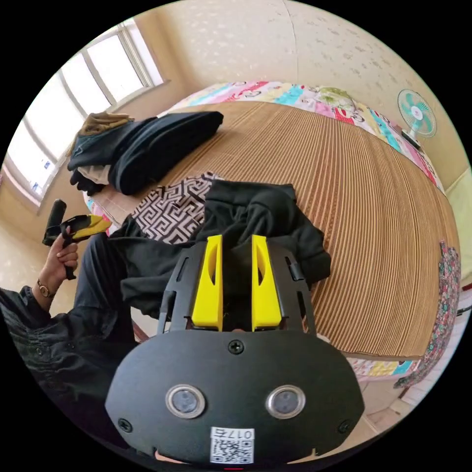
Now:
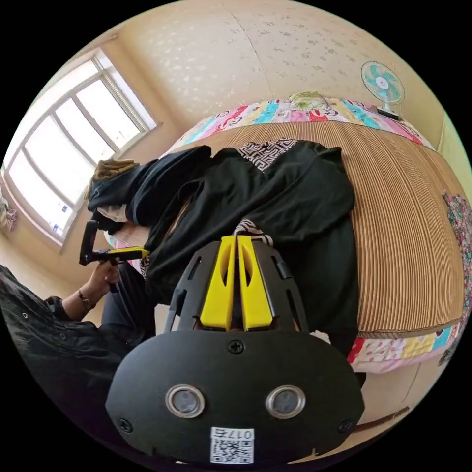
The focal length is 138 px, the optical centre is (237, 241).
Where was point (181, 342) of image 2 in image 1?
on the gripper
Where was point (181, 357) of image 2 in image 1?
on the gripper
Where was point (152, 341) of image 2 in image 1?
on the gripper
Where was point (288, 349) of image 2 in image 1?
on the gripper
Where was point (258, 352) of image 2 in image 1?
on the gripper
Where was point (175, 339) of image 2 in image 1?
on the gripper
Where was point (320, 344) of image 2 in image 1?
on the gripper
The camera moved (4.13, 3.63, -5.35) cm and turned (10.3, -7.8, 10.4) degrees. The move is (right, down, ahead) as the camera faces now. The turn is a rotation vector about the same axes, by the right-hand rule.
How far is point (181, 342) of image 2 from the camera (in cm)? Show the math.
Match in image 1: it moves with the camera, so can't triangulate
Estimated depth ≈ 4.4 cm
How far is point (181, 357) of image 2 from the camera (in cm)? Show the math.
Match in image 1: it moves with the camera, so can't triangulate
Estimated depth ≈ 3.9 cm
